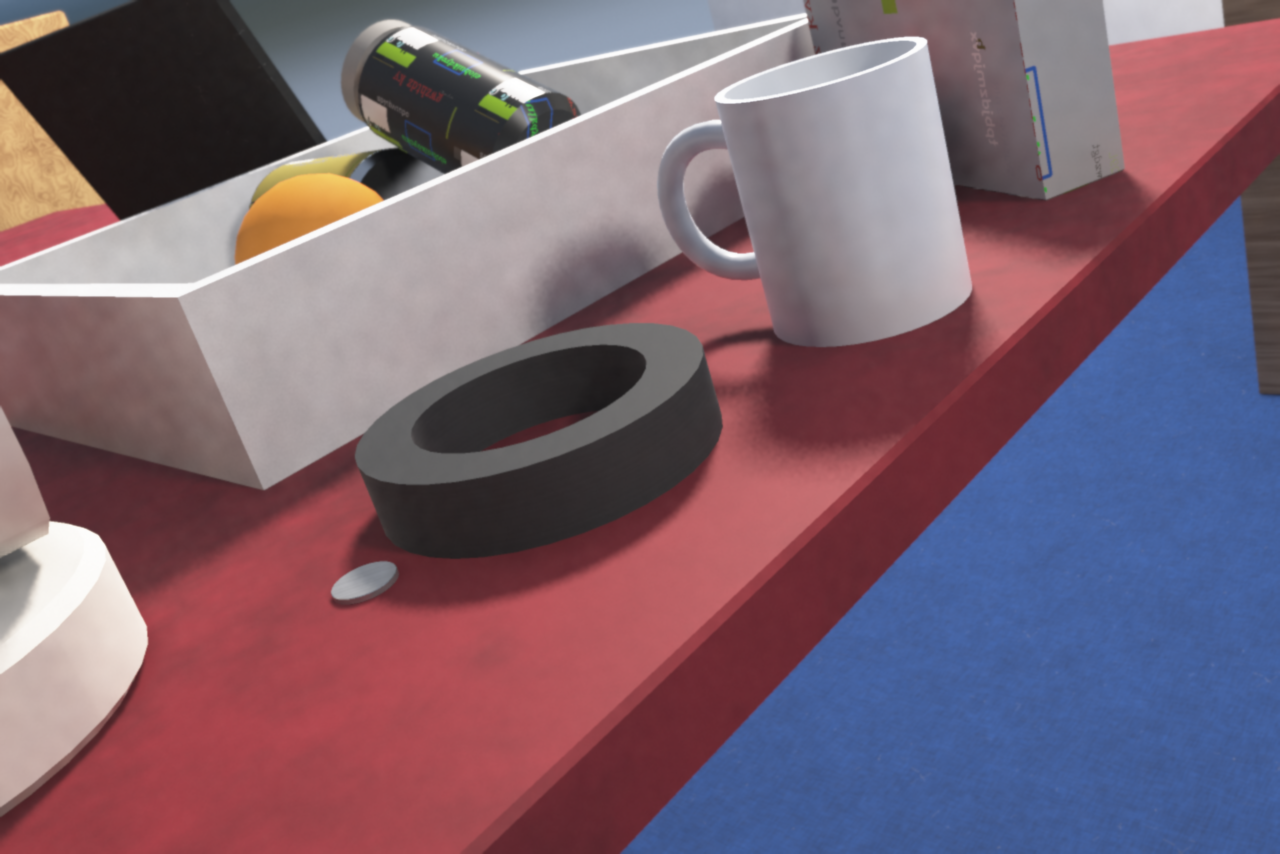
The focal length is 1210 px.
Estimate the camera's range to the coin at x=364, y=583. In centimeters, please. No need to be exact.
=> Maybe 34 cm.
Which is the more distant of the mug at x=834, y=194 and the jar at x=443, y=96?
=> The jar.
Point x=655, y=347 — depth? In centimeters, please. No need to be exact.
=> 38 cm, roughly.
